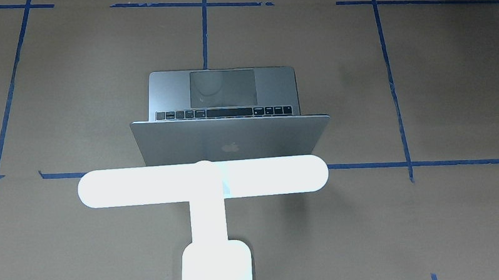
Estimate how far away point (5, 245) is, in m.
0.762
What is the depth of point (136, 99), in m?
0.893
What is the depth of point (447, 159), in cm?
86.9
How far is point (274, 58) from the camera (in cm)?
94.8
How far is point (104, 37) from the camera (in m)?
0.952
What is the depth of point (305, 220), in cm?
80.7
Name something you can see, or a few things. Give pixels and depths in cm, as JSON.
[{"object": "grey laptop", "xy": [213, 114], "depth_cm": 87.7}, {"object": "blue tape line", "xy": [205, 31], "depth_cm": 96.5}]
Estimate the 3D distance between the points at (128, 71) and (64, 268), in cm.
40.5
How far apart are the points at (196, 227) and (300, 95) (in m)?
0.526
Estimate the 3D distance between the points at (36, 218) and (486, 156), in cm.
88.3
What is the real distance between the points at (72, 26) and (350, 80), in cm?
62.3
